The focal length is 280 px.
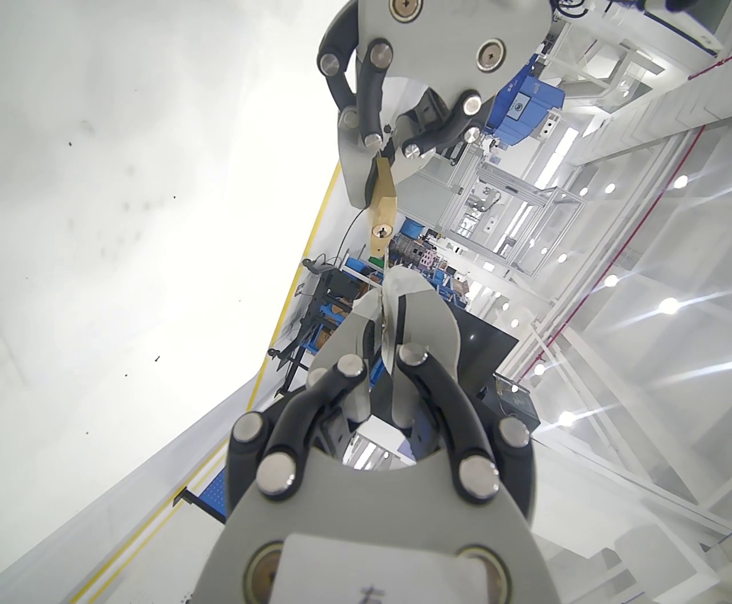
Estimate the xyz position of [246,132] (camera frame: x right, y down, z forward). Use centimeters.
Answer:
(-13.2, -16.3, 28.1)

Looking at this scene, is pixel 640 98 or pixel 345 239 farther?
pixel 640 98

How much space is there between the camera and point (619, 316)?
3.795 meters

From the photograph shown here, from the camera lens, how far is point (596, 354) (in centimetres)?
390.4

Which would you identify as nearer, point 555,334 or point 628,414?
point 628,414

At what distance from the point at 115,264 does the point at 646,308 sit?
503.5 centimetres

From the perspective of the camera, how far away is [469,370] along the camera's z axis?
2168 mm

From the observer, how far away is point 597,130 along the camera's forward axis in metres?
5.134

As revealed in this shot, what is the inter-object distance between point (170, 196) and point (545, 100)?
5089mm

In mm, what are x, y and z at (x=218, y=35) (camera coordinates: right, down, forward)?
(-124, -201, 201)

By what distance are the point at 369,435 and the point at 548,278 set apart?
4679 mm

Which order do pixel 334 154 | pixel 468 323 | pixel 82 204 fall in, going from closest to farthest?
pixel 82 204, pixel 334 154, pixel 468 323

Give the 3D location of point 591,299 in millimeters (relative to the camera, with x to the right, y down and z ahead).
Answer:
(3612, 206, 4386)

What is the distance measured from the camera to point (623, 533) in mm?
2513

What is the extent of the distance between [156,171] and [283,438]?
259mm

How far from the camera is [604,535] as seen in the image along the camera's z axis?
8.498 ft

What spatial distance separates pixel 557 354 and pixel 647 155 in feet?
11.941

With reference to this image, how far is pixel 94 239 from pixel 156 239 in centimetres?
5.4

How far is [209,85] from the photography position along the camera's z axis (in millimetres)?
219

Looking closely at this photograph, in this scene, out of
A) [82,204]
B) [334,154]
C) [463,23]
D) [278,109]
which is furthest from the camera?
[334,154]

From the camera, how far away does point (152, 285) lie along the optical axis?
27.3 centimetres

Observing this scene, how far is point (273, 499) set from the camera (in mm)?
53
